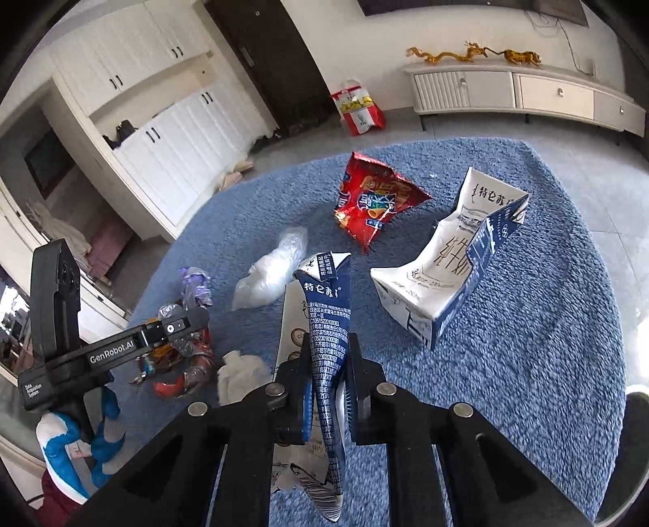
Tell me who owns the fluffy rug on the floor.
I can't tell from the photo who owns the rug.
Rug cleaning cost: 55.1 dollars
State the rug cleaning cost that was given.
The rug cleaning cost is 55.1 dollars.
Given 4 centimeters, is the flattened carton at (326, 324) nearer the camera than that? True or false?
False.
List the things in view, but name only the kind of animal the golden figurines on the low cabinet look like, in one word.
Tigers
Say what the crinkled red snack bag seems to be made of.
Shiny plastic or foil film
